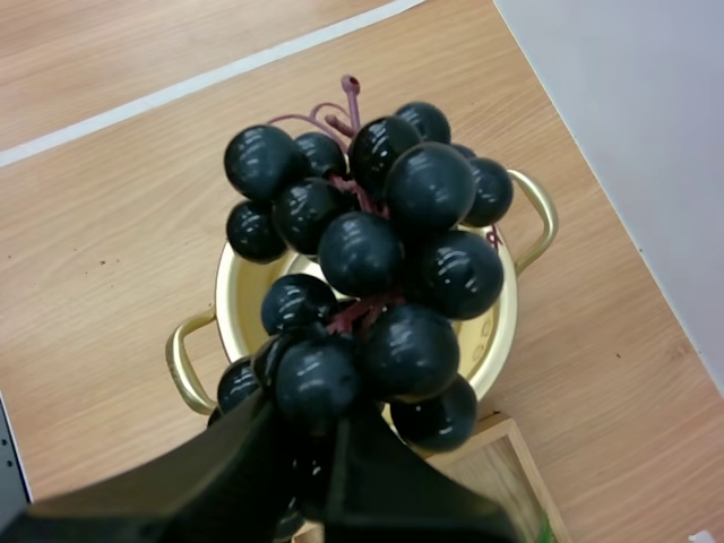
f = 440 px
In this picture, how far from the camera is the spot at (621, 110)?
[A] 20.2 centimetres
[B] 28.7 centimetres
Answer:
[B]
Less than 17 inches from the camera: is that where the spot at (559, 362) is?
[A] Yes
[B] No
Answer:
[A]
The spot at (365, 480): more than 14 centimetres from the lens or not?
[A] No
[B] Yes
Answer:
[A]
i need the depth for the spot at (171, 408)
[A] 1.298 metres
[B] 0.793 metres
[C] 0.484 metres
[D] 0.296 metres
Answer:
[D]
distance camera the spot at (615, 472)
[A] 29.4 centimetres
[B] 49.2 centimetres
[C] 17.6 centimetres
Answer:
[A]
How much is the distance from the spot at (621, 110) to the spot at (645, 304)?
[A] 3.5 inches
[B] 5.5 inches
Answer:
[B]
